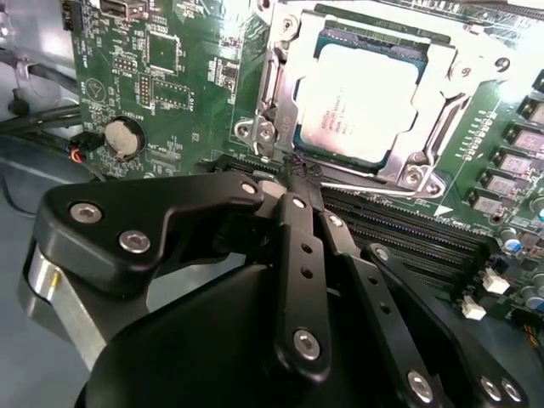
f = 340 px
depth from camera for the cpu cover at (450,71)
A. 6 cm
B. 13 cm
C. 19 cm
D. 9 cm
B.
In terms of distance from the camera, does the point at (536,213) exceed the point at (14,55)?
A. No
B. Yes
A.
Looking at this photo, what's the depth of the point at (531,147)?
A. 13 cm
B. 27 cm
A.
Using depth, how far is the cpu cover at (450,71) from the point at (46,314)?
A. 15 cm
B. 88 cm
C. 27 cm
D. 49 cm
A.
